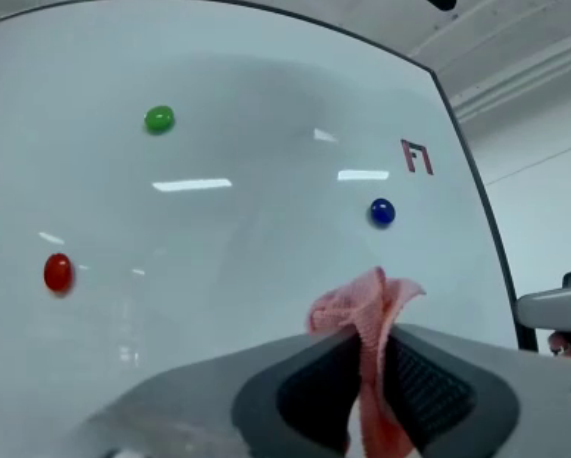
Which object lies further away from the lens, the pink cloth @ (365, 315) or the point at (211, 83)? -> point at (211, 83)
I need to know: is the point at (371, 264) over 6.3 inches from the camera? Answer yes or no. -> Yes
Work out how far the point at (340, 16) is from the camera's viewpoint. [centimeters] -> 131.5
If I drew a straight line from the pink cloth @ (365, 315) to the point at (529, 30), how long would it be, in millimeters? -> 2415
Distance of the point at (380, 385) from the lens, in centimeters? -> 8.9
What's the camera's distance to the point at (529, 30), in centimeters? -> 61.9
